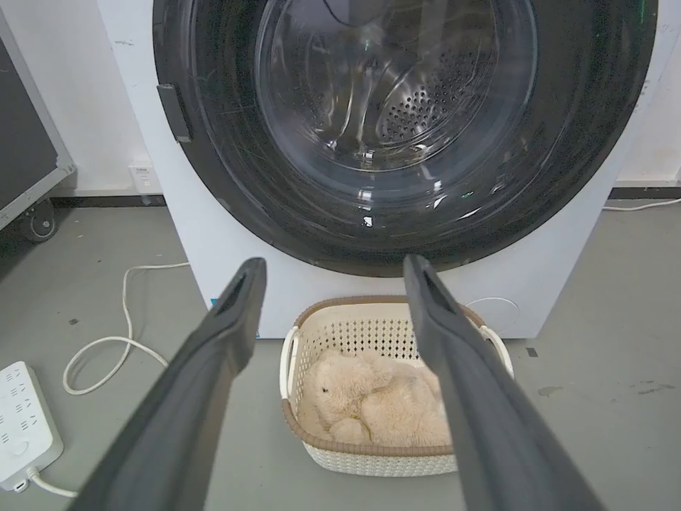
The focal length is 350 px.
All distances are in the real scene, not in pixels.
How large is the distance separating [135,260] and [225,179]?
0.676 m

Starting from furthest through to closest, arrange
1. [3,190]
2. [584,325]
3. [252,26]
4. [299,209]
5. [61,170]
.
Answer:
[61,170], [3,190], [584,325], [299,209], [252,26]

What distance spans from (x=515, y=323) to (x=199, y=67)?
0.618m

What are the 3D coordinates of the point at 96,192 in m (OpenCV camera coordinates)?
(-0.808, -0.207, 1.127)

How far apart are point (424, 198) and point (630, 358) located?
1.778ft

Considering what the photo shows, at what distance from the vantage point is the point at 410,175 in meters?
0.474

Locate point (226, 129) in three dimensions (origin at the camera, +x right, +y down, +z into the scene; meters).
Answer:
(-0.130, -0.143, 0.389)

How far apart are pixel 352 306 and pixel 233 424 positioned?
10.87 inches

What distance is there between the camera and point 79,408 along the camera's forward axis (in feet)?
2.022

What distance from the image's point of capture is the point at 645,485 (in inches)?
18.73

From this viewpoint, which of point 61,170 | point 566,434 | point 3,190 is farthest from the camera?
point 61,170

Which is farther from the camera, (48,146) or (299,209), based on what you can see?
(48,146)

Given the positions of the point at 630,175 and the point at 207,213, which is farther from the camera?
the point at 630,175

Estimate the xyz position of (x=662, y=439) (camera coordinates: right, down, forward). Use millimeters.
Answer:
(508, 292, 521)

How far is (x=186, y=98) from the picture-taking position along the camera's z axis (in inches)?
14.24

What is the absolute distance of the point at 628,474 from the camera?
0.490 m

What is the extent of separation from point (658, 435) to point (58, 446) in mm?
967

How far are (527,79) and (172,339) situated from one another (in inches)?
29.57

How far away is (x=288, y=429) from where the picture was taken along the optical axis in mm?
568

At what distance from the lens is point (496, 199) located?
16.31 inches

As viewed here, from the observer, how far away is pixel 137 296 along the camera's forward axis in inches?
32.69

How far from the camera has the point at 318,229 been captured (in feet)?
1.482

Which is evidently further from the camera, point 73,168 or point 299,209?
point 73,168
